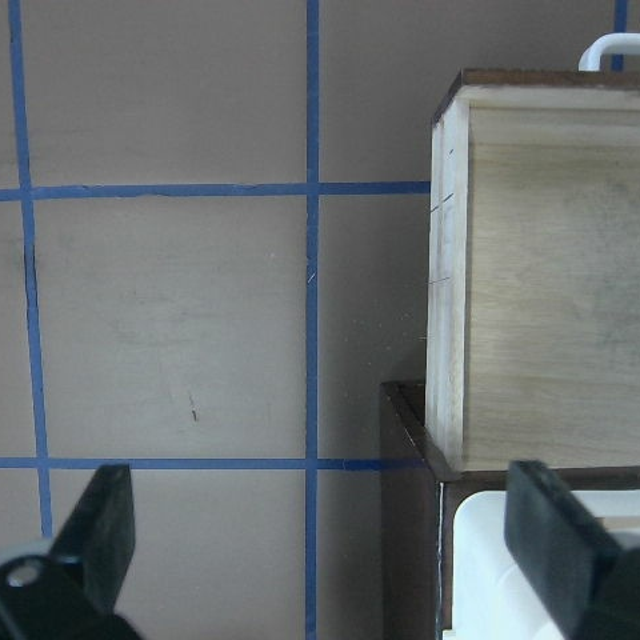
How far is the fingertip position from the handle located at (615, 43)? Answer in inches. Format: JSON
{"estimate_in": 13.6}
